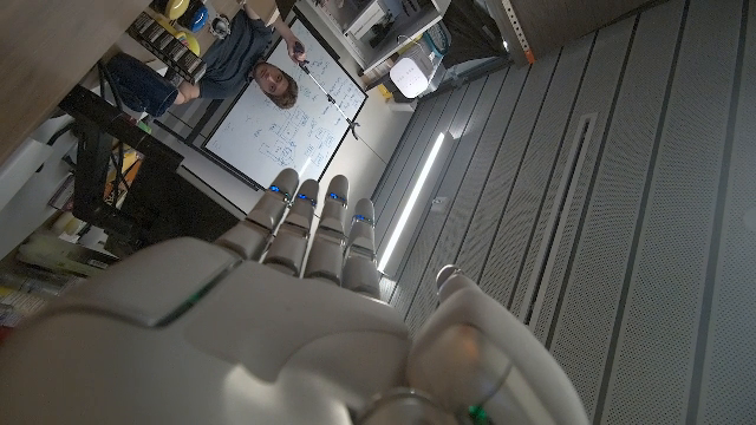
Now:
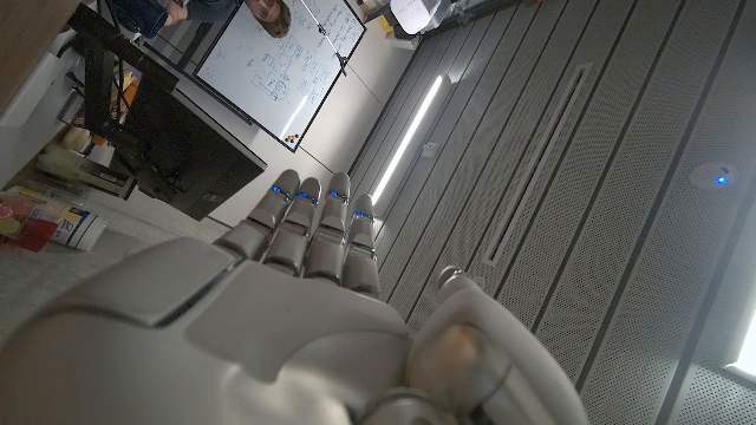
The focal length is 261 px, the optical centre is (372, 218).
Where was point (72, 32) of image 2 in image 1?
[68, 117]
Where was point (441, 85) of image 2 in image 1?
[443, 142]
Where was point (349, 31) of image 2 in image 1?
[351, 99]
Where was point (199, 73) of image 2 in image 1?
[207, 145]
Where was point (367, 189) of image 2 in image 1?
[376, 247]
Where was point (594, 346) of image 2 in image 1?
out of view
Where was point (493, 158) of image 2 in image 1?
[509, 210]
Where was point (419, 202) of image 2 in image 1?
[434, 259]
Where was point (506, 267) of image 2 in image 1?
[546, 332]
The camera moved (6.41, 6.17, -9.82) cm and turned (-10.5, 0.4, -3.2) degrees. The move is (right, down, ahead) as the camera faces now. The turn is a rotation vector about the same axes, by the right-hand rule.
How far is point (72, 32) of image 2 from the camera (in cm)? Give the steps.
In image 1: (68, 117)
Lens distortion: small, but non-square pixels can throw off triangulation
Depth by eye: about 55.6 cm
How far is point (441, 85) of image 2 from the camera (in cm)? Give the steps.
In image 1: (443, 142)
Lens distortion: small, but non-square pixels can throw off triangulation
Depth by eye: about 223.1 cm
